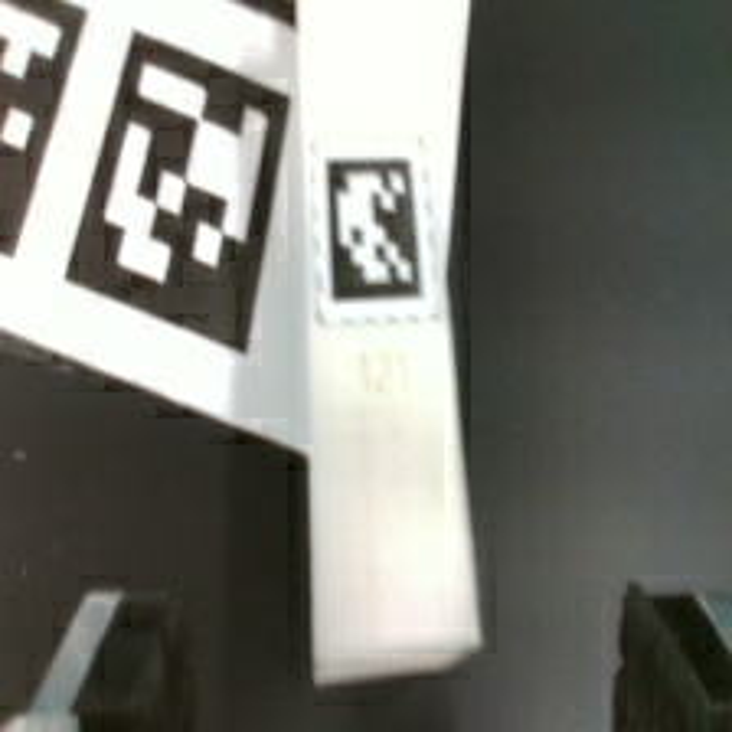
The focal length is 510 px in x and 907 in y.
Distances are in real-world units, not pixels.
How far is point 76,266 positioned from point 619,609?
149 millimetres

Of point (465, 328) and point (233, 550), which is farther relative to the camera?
point (465, 328)

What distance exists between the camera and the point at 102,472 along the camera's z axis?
0.124 meters

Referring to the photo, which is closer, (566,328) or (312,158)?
(312,158)

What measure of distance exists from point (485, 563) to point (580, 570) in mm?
25

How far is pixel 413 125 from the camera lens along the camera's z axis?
4.87 inches

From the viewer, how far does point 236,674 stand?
0.387 feet

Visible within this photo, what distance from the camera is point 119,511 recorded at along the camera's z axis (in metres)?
0.123

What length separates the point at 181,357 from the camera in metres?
0.133

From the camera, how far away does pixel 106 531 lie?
0.399ft

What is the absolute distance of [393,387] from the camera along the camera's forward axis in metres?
0.108

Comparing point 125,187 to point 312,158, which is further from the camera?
point 125,187

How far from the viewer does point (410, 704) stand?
12.1 centimetres

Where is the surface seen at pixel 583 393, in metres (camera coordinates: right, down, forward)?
(0.059, 0.005, 0.145)

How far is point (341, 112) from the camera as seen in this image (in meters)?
0.122

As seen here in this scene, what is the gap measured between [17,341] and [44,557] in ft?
0.107

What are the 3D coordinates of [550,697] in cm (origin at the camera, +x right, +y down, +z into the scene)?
(4.3, 4.6, 12.5)

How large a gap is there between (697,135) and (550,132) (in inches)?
2.04

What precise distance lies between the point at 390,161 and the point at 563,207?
66 mm

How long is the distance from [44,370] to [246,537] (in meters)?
0.056

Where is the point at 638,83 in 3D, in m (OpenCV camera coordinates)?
(0.089, -0.052, 0.173)
